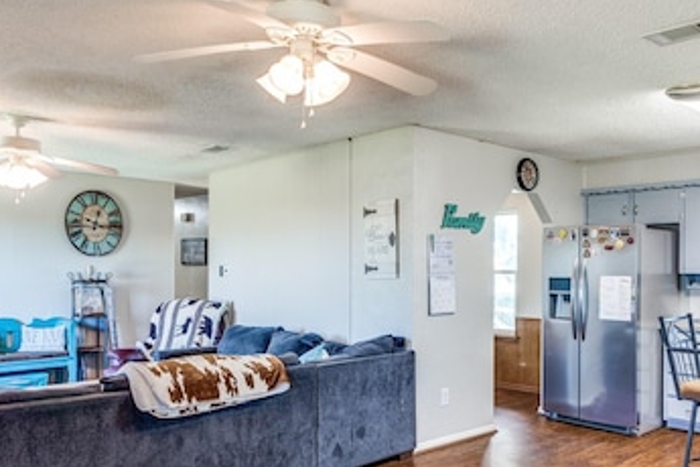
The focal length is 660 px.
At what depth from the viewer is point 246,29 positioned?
2952mm

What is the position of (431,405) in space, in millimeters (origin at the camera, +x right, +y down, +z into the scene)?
(600, 1254, 4693)

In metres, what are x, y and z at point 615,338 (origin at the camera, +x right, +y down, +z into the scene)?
(2.14, 0.84, 5.03)

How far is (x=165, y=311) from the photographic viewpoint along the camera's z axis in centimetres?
667

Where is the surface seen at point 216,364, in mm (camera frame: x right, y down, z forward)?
(-667, 671, 3413)

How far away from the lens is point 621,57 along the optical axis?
10.2 feet

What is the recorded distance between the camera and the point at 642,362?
16.7ft

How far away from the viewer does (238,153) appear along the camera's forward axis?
5944mm

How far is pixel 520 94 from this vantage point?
3796mm

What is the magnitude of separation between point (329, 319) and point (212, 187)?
94.5 inches

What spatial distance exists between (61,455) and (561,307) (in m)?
3.91

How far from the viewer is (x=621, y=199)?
573 centimetres

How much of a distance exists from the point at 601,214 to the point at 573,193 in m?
0.33

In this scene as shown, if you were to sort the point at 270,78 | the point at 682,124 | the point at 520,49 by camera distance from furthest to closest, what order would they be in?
the point at 682,124 > the point at 520,49 > the point at 270,78

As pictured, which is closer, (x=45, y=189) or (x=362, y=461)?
(x=362, y=461)

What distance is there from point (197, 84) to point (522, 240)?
438cm

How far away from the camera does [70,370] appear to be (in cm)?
647

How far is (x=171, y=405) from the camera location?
3146 mm

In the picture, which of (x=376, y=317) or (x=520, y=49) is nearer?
(x=520, y=49)

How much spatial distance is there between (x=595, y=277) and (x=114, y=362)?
4.53 m

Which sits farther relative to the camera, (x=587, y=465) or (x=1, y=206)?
(x=1, y=206)

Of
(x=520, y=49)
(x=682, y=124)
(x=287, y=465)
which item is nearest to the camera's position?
(x=520, y=49)

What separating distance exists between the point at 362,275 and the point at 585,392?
6.95ft
